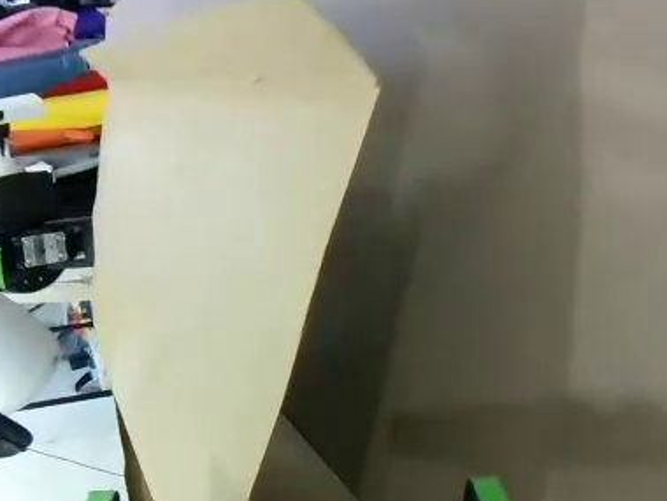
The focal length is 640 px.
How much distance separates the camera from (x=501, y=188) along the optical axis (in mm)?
166

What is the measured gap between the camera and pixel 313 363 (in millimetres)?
291

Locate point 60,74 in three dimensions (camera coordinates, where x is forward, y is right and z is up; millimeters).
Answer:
(1537, -706, 478)

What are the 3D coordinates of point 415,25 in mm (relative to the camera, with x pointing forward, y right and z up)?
(190, 26, 70)

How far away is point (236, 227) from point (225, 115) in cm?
3.4

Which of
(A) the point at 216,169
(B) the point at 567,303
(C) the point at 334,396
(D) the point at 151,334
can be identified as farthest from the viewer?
(C) the point at 334,396

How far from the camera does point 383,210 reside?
0.728 ft

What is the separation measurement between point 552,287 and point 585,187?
0.090 ft

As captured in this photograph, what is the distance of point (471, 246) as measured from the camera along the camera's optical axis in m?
0.181

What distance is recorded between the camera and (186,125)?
199 mm

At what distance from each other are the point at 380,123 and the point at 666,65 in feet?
0.375

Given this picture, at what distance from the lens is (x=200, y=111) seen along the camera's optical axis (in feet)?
0.620

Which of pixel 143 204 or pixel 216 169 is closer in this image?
pixel 216 169

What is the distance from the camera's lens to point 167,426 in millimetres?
206

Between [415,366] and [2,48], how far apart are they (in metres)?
1.753

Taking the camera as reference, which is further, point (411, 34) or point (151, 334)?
point (151, 334)

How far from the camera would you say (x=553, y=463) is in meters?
0.155

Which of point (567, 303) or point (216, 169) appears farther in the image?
point (216, 169)

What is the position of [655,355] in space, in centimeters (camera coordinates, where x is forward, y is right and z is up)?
(12.5, 7.0, -2.1)

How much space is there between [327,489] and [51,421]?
1734 millimetres

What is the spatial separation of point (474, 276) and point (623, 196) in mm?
59

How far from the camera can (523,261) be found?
0.529 ft

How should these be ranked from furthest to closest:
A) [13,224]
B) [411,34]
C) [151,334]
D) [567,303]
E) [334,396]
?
[13,224]
[334,396]
[151,334]
[411,34]
[567,303]
